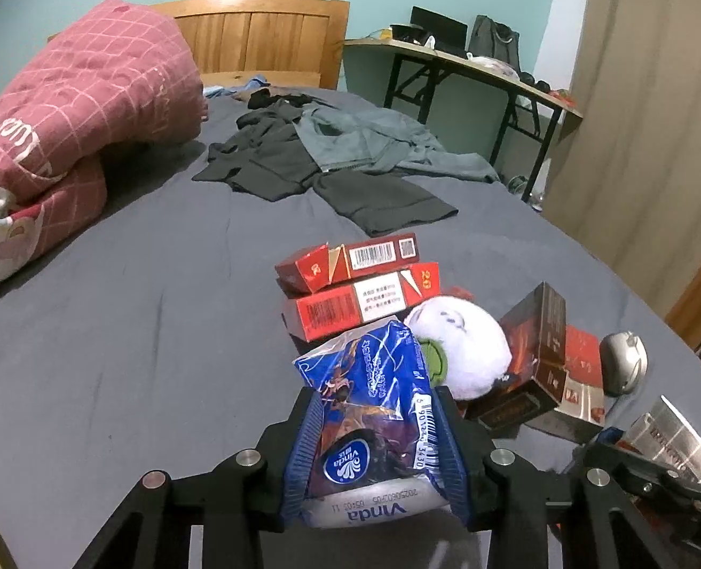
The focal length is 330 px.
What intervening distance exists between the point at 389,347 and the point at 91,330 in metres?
0.247

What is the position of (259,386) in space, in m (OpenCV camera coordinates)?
(-0.058, 0.063, 0.197)

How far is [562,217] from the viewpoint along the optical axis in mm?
1818

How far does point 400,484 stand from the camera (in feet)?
0.275

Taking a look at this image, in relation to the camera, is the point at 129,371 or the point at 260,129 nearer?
the point at 129,371

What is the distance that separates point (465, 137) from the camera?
2.130m

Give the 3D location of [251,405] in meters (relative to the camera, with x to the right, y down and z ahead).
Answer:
(-0.061, 0.072, 0.185)

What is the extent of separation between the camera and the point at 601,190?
147.3 centimetres

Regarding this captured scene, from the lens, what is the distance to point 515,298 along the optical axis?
0.292 meters

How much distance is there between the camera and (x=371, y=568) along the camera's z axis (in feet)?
0.379

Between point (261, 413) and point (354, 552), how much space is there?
96 mm

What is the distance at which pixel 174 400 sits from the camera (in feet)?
0.593

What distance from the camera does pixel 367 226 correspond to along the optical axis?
355mm

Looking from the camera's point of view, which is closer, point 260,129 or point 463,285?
point 463,285

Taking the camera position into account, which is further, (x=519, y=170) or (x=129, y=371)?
(x=519, y=170)

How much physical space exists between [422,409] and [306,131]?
0.485 meters

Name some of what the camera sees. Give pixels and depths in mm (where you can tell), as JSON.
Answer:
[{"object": "pink checked quilt", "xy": [50, 123]}, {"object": "blue tissue pack", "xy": [370, 416], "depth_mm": 106}, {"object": "bed", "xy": [130, 319], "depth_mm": 228}, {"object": "white plush toy", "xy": [461, 346], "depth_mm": 162}, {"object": "wooden headboard", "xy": [258, 36]}, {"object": "folding desk", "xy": [455, 63], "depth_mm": 1197}]

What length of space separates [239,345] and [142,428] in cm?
9.0
